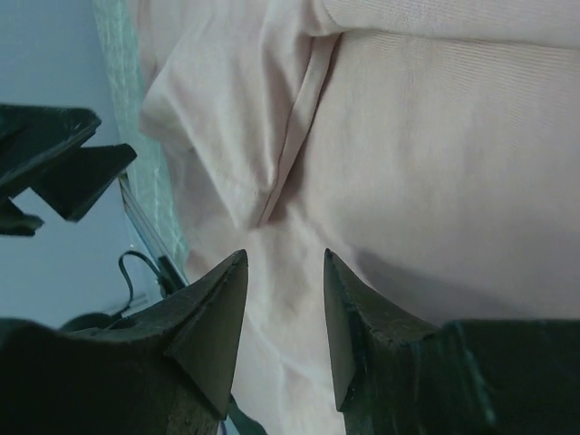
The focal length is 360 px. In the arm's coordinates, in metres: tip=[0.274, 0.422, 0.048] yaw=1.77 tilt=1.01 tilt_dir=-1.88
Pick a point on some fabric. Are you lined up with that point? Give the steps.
Fabric: pixel (423, 127)
Where the gripper would land if lowered vertically: (327, 243)
Gap right in the image ≈ 0.043 m
Gap up in the image ≈ 0.060 m
Image right, in the arm's axes = (cos(yaw), sin(yaw)) = (cos(1.77), sin(1.77)) = (-0.198, 0.980)
Image up, in the arm's axes = (-sin(yaw), cos(yaw)) = (-0.980, -0.198)
Move = gap right × image right + gap up × image up = 0.043 × (-0.198, 0.980) + 0.060 × (-0.980, -0.198) = (-0.067, 0.030) m
Target = tip + move = (0.274, 0.422) + (-0.067, 0.030) = (0.207, 0.452) m
Length of the move = √((-0.067)² + 0.030²) = 0.073 m
Lined up (within 0.02 m)? 0.073 ≥ 0.02, so no
